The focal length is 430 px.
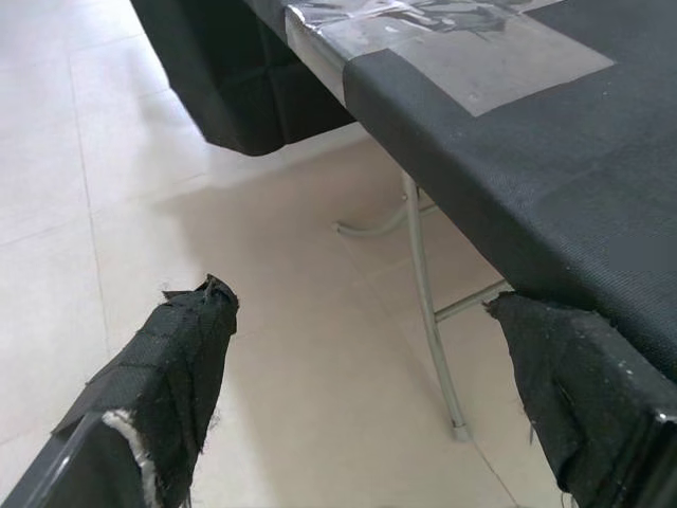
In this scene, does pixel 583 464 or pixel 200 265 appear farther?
pixel 200 265

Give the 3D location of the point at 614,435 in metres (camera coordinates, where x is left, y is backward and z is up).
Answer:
(-0.039, -0.062, -0.025)

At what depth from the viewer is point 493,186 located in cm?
11.7

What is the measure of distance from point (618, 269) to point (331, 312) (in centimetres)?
78.8

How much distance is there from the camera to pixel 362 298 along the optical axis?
2.887ft

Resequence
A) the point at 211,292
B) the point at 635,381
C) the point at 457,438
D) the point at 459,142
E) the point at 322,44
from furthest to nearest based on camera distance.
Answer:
the point at 457,438 → the point at 322,44 → the point at 459,142 → the point at 211,292 → the point at 635,381

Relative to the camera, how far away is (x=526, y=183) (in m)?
0.115

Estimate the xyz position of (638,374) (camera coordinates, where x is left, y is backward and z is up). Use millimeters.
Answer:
(-43, -63, -17)

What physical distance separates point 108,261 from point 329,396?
58.0cm

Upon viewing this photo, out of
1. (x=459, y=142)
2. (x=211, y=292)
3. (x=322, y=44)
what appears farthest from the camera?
(x=322, y=44)

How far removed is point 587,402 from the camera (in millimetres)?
68

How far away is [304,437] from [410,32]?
729 mm

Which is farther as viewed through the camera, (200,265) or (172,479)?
(200,265)

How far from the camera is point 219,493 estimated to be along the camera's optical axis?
28.66 inches

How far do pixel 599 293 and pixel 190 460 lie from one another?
8.8cm

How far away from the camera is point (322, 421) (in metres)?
0.792

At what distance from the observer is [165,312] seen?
81 millimetres

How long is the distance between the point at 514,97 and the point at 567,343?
100 mm

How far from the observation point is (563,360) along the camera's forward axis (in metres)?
0.074

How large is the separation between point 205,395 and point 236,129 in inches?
33.00

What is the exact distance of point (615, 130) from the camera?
0.125 metres

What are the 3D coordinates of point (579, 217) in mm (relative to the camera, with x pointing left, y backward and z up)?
(-58, -105, 11)
